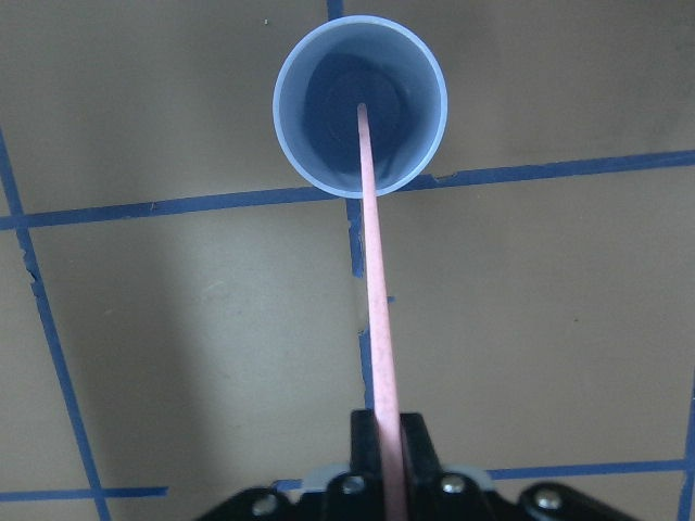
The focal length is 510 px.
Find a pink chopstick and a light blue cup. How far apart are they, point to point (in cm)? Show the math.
Pink chopstick: at (387, 411), depth ≈ 15.2 cm
Light blue cup: at (353, 60), depth ≈ 29.9 cm
Difference in the image plane ≈ 16.4 cm
Depth difference = 29.9 − 15.2 = 14.7 cm
Total distance = √(difference in the image plane² + depth difference²) = √(16.4² + 14.7²) = 22.0 cm
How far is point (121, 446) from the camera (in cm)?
41.7
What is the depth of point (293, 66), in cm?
23.0
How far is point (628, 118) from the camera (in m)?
0.321
